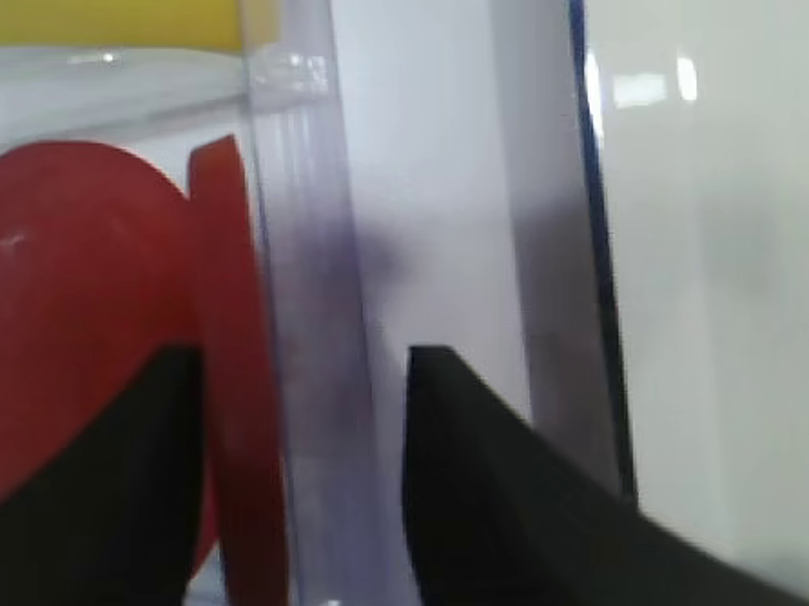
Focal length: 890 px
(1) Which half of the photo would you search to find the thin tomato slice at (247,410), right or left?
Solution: left
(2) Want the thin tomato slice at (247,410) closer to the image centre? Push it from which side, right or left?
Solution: left
